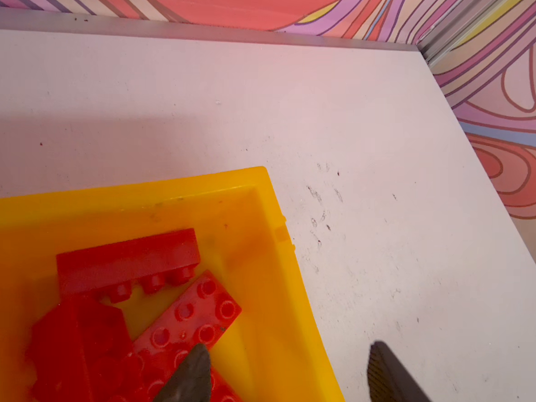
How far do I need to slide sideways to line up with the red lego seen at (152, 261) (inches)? Measured sideways from the fingers, the position of the red lego seen at (152, 261) is 2.8 in left.
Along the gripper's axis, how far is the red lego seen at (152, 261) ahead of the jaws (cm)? Looking down the gripper's axis, the fingertips are behind the red lego seen at (152, 261) by 6.6 cm.
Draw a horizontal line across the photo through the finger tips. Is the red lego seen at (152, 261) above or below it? The red lego seen at (152, 261) appears above the finger tips in the photo.
